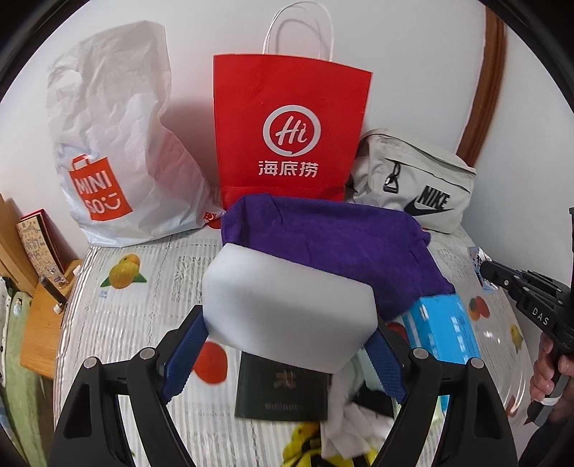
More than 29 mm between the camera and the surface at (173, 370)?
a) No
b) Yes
b
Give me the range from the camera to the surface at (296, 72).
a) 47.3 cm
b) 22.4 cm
b
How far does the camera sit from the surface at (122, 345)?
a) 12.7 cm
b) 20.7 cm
b
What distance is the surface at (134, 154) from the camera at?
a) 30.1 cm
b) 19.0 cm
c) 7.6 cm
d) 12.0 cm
b
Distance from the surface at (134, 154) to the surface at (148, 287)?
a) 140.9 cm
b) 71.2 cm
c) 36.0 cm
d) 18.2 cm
d
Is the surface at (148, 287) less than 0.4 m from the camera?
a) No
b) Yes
b
